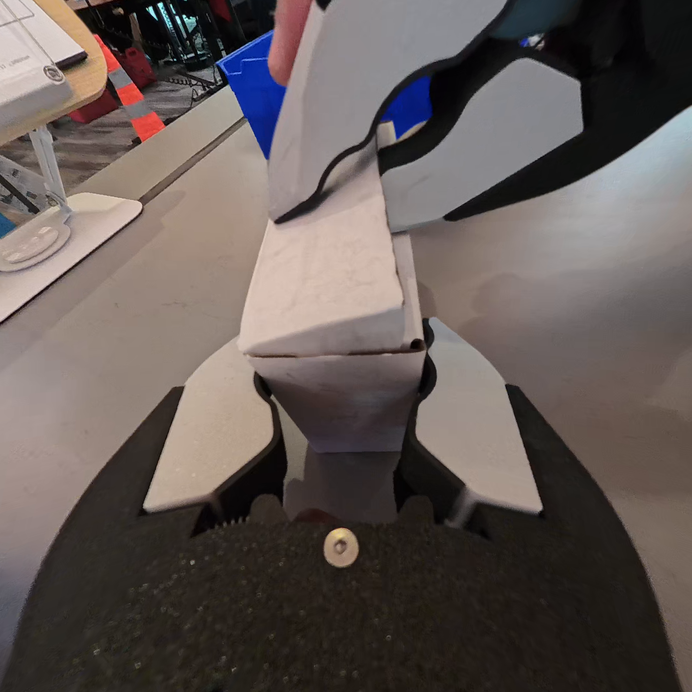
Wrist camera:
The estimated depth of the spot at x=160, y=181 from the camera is 41.3 cm.
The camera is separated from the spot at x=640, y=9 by 6.1 cm.
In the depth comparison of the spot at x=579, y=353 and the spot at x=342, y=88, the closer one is the spot at x=342, y=88.
